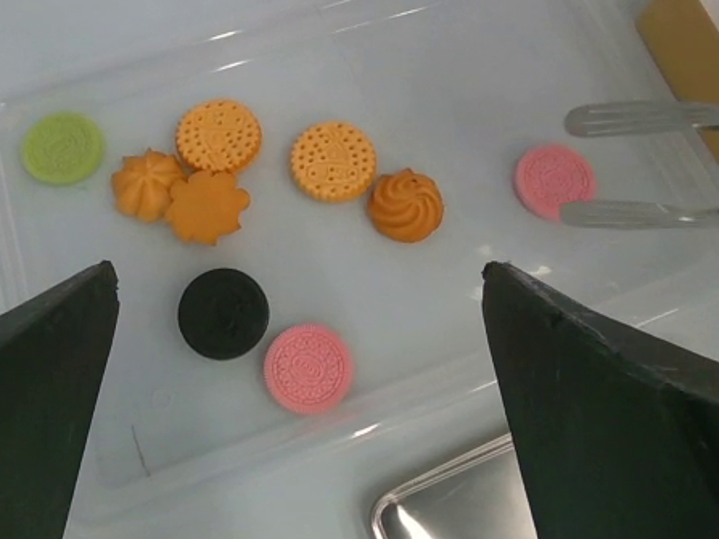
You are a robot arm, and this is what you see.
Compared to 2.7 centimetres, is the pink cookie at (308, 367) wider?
yes
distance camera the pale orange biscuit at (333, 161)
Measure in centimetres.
Around 35.0 centimetres.
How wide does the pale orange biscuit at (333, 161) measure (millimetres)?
The pale orange biscuit at (333, 161): about 47 millimetres.
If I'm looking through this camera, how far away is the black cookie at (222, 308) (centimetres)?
Somewhere near 31.6 centimetres.
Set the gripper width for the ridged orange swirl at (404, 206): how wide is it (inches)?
The ridged orange swirl at (404, 206): about 1.6 inches.
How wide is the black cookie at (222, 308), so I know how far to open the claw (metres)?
Looks like 0.044 metres.
